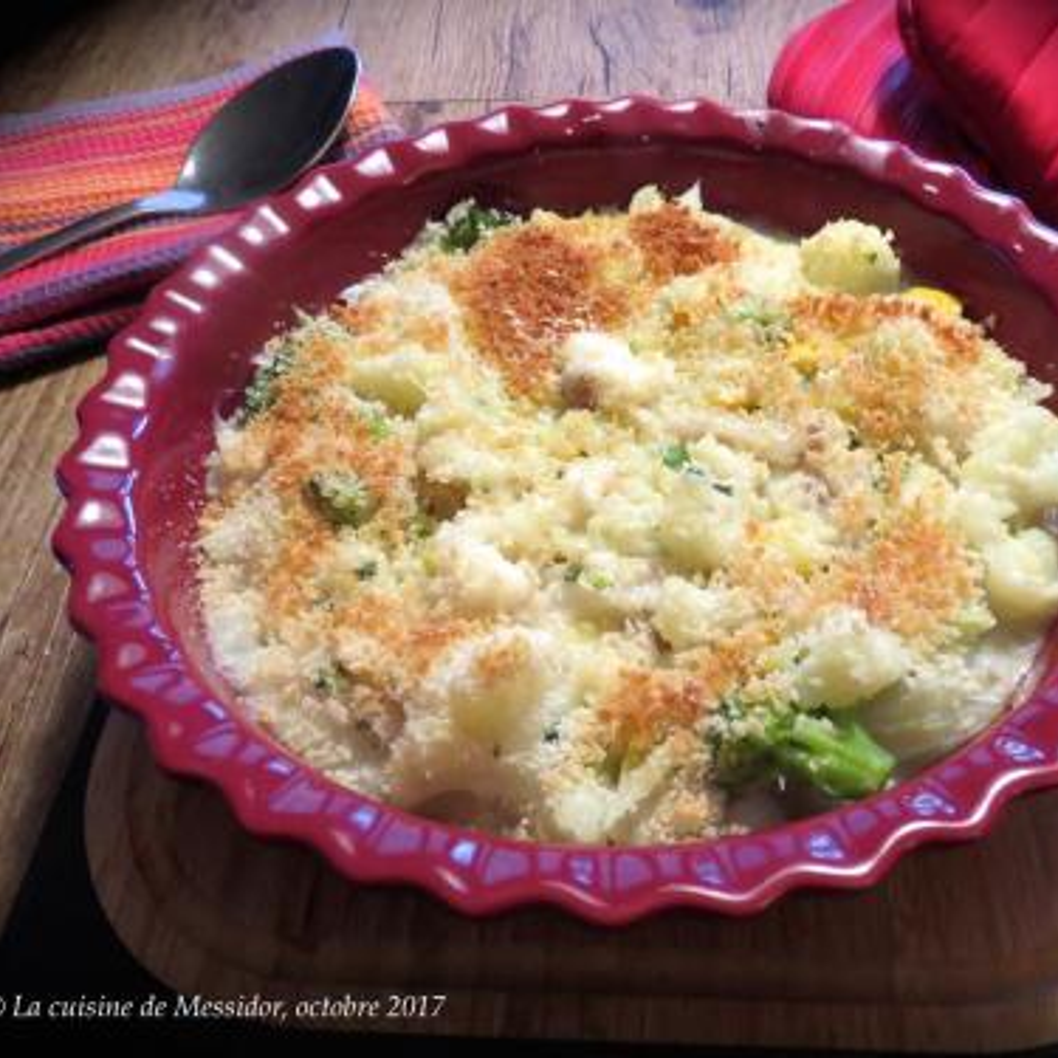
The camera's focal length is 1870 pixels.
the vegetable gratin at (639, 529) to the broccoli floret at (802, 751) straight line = 6.9 cm
